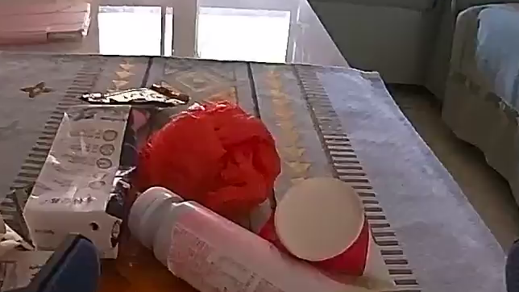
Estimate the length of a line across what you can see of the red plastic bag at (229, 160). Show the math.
True span ≈ 10.2 cm
Edge pixels: (153, 134), (277, 177)
Apparent span = √((277 − 153)² + (177 − 134)²) = 131 px
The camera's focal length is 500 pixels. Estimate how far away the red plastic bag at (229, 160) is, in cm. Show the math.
Distance from the camera = focal length × true span / apparent span = 500 × 10.2 / 131 = 38.9 cm
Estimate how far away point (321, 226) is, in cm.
26.9
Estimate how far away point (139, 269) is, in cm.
29.1
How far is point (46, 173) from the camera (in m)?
0.294
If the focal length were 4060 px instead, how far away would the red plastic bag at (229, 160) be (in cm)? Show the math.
Distance from the camera = focal length × true span / apparent span = 4060 × 10.2 / 131 = 316.1 cm
